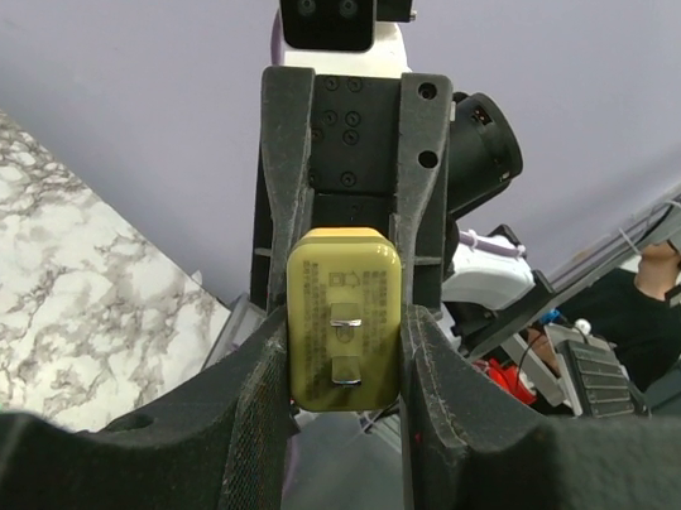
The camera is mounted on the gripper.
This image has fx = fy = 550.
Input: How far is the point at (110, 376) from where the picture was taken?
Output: 24.1 in
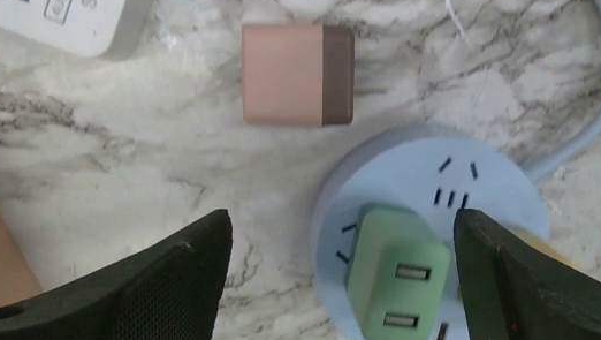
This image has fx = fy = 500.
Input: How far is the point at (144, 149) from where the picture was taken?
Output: 9.0 in
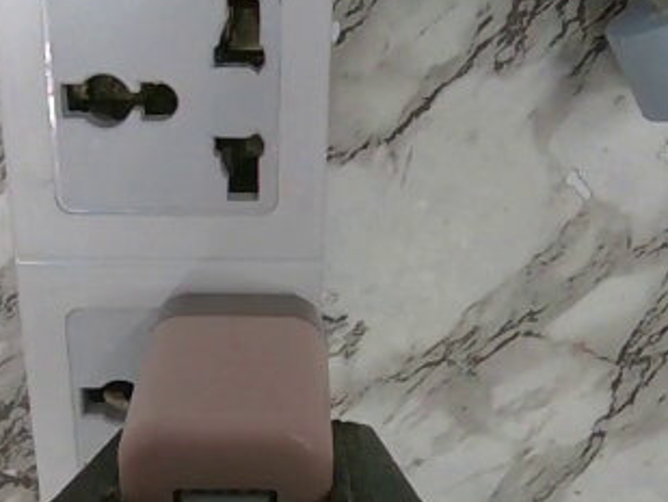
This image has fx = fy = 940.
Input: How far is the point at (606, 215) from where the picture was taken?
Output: 7.1 in
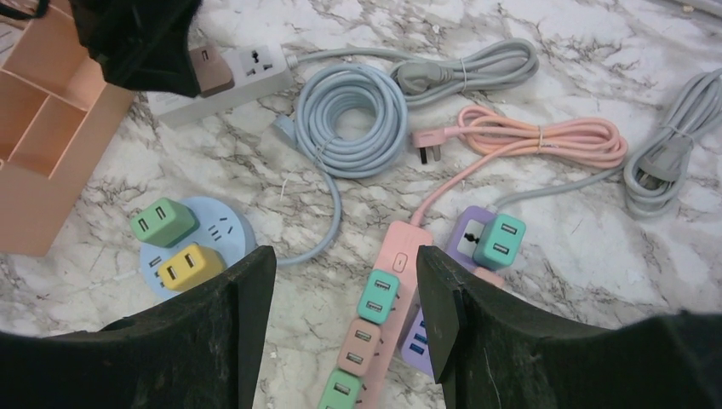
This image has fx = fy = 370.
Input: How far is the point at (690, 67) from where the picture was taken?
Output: 16.0 in
